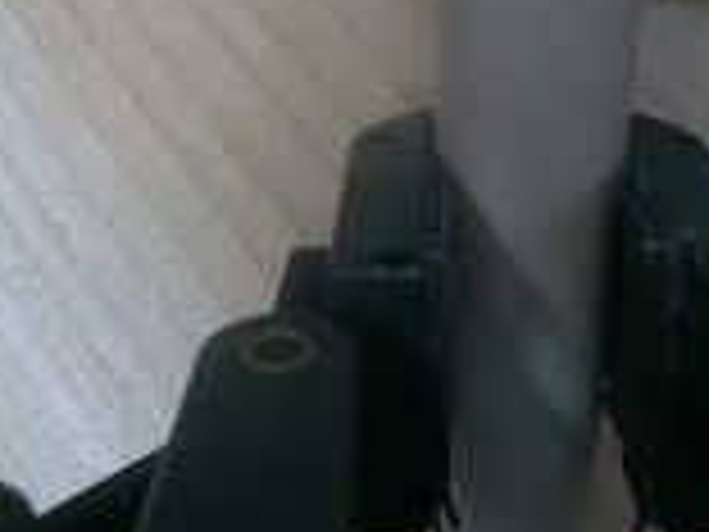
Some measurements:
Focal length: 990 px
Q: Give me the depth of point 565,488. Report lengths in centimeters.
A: Around 9.0 centimeters.
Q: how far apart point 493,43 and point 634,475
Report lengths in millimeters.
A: roughly 38 millimeters
